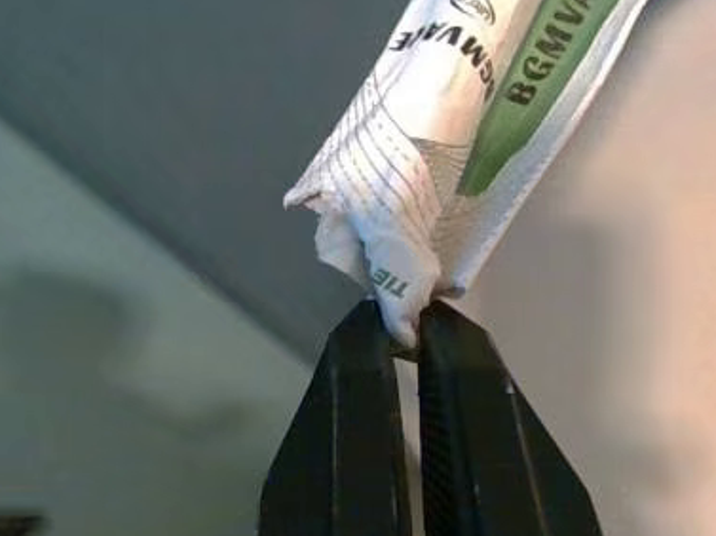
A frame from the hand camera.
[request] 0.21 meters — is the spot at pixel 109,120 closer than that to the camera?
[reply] No.
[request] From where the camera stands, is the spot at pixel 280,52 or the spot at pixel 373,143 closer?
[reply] The spot at pixel 373,143, by the look of it.
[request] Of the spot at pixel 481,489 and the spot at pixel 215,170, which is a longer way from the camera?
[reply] The spot at pixel 215,170 lies farther out.
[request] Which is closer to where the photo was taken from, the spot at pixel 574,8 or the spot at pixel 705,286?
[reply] The spot at pixel 574,8 is nearer.
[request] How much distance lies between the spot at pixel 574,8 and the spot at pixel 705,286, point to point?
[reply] Roughly 0.22 meters.
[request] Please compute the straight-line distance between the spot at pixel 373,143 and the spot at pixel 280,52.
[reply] Estimated: 0.23 meters.
